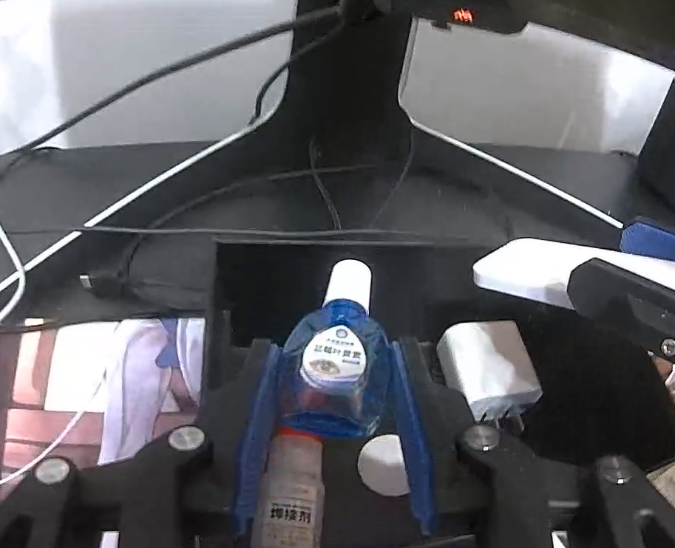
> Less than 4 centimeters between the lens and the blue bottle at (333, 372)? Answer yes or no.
no
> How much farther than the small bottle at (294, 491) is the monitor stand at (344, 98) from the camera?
around 21.8 centimeters
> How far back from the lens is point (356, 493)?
around 17.4 centimeters
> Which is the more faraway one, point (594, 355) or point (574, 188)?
point (574, 188)
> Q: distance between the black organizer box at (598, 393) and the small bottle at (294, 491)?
around 14.9 centimeters
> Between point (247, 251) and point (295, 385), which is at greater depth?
point (247, 251)
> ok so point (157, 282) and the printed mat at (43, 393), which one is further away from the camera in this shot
point (157, 282)
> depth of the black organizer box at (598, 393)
around 18.0 centimeters
